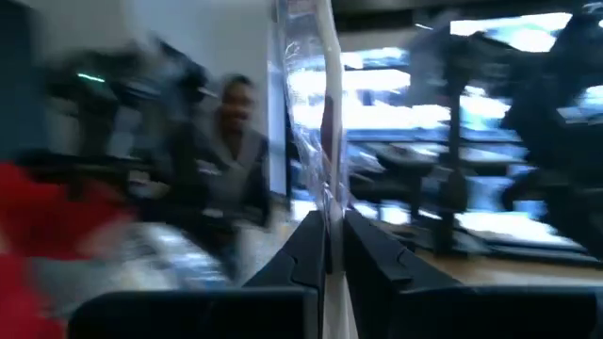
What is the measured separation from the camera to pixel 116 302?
0.113 feet

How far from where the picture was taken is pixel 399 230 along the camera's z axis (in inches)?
29.55

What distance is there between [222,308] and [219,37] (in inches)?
98.01

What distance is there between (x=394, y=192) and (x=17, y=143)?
1874 mm

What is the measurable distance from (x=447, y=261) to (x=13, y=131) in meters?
2.052

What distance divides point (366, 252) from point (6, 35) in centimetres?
235.2

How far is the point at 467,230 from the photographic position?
694mm

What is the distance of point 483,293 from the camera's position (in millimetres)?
35

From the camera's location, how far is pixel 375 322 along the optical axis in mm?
67

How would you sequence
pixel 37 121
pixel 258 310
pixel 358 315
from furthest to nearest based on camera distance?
pixel 37 121
pixel 358 315
pixel 258 310

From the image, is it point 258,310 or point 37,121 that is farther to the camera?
point 37,121

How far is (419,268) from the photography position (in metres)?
0.065

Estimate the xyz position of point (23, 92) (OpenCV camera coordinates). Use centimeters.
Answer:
(-151.2, -40.9, 160.2)

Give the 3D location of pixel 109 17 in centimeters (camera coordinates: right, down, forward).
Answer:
(-141.6, -109.1, 215.7)

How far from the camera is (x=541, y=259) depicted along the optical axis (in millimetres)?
627

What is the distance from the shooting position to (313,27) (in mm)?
111

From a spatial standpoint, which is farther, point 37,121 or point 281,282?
point 37,121
